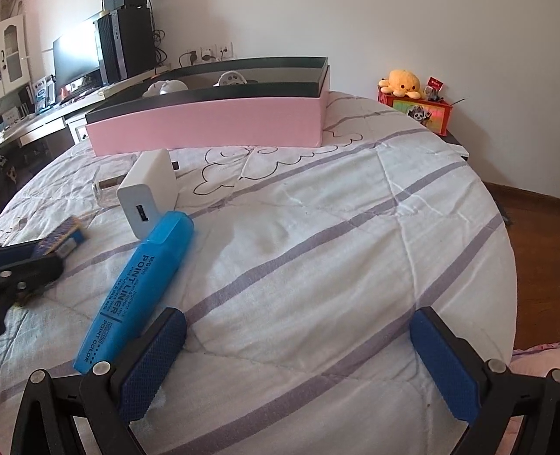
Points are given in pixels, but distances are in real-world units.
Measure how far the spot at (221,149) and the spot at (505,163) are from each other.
180.0 cm

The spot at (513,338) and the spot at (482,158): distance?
168.1 cm

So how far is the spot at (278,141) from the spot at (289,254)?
13.6 cm

